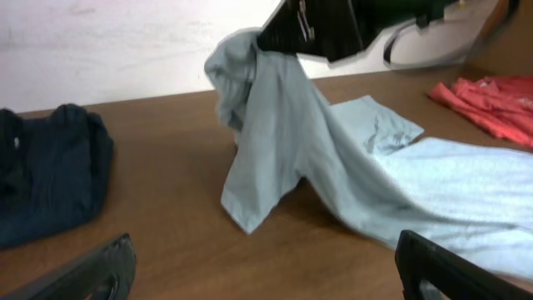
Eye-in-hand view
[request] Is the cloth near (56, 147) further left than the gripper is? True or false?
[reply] true
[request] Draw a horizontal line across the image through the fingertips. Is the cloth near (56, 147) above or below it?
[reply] above
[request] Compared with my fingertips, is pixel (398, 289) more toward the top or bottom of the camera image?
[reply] bottom
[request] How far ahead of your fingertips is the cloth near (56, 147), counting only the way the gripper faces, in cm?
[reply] 25.8 cm
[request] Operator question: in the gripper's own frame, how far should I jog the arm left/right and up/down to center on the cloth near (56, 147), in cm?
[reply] 28.8 cm to the left, 8.4 cm down
